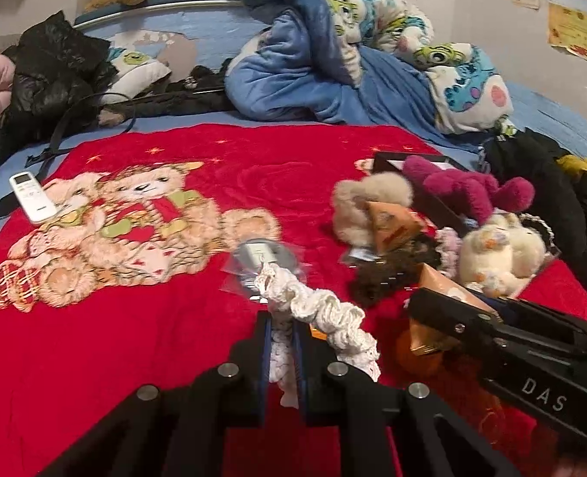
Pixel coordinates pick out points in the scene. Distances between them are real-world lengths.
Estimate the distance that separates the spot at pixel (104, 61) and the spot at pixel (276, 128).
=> Best guess: 80.0 centimetres.
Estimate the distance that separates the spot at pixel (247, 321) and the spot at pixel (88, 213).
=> Best guess: 24.7 centimetres.
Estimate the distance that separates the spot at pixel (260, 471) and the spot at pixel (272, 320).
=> Best guess: 8.9 centimetres.
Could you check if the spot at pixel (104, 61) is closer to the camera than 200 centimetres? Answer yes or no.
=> Yes.
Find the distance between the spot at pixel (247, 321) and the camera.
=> 18.1 centimetres.
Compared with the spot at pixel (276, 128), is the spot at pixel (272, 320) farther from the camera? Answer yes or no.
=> No.
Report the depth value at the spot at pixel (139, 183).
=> Around 32.2 centimetres.
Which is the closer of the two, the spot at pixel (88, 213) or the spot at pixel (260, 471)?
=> Should be the spot at pixel (260, 471).
